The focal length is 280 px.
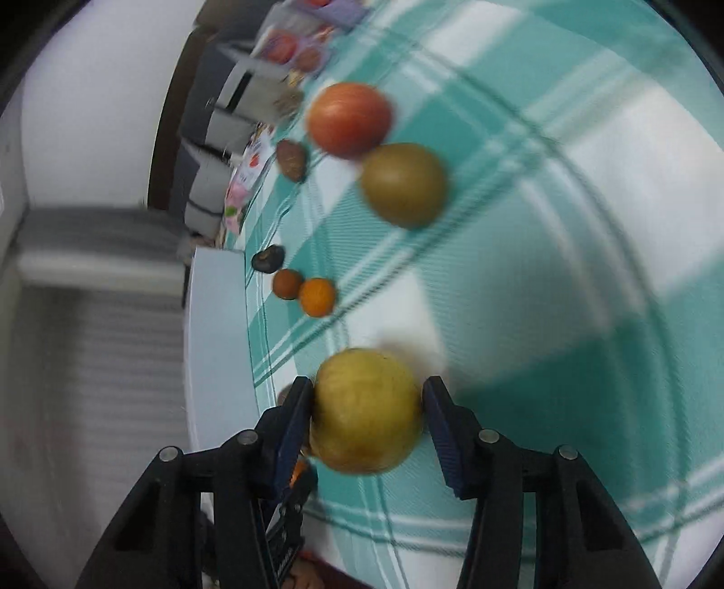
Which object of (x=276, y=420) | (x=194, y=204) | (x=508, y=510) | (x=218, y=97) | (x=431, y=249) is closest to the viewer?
(x=508, y=510)

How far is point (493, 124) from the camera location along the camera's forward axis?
4.37 inches

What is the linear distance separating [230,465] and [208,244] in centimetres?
178.8

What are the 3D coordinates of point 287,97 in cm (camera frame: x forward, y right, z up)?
(35.4, -13.3, 35.9)

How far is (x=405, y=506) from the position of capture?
0.140 m

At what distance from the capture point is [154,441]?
211.6cm

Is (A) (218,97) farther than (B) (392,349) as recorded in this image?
Yes

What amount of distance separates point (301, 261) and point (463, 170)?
0.185 m

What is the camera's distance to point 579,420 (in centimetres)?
7.7

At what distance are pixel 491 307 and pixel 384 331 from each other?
0.234ft

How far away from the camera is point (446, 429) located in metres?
0.080

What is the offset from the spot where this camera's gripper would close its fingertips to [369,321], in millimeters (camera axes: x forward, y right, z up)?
(52, 1, 30)

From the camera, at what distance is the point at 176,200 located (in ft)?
4.352

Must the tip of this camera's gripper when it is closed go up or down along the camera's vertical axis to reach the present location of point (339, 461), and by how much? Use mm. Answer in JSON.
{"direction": "down", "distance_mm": 25}

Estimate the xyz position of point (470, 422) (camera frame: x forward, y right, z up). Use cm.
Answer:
(8.2, 3.4, -3.6)

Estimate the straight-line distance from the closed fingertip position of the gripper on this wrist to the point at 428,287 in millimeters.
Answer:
61

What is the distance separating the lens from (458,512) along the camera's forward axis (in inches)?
4.38

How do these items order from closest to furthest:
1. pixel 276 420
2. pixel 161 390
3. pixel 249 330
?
pixel 276 420
pixel 249 330
pixel 161 390

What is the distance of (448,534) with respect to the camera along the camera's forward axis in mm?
113

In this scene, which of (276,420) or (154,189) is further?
(154,189)

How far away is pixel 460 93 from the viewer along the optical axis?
0.412 feet

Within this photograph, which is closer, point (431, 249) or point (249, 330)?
point (431, 249)

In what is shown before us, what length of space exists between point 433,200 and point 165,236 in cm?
212.1

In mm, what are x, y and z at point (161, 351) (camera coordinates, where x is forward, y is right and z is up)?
(2559, -2350, -455)

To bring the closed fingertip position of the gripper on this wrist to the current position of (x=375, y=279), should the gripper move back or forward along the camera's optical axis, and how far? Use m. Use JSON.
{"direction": "forward", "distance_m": 0.050}

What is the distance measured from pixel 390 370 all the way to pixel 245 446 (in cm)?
6.4

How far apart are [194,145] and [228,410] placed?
1.491 meters
